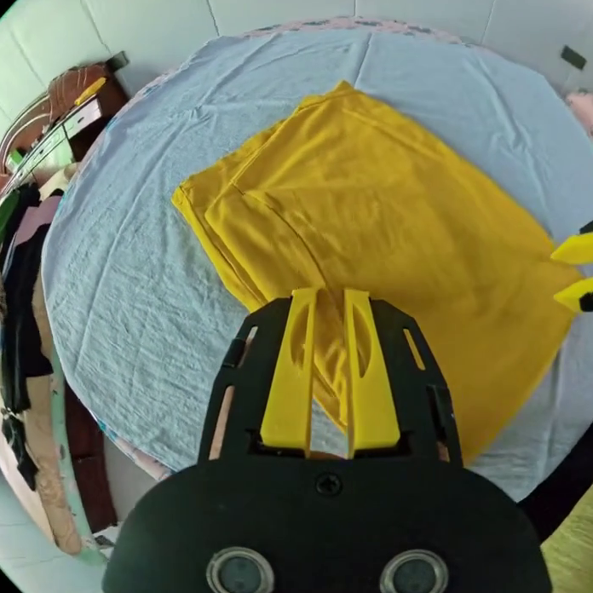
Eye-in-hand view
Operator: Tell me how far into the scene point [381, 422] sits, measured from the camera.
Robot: ~6.2 centimetres
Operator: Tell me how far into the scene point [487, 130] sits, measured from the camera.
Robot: ~23.5 centimetres
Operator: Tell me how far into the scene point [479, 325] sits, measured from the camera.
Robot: ~16.5 centimetres
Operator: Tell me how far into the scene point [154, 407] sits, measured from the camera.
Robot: ~20.9 centimetres
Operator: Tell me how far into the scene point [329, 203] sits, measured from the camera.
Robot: ~22.2 centimetres
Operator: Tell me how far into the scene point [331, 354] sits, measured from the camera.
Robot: ~17.6 centimetres
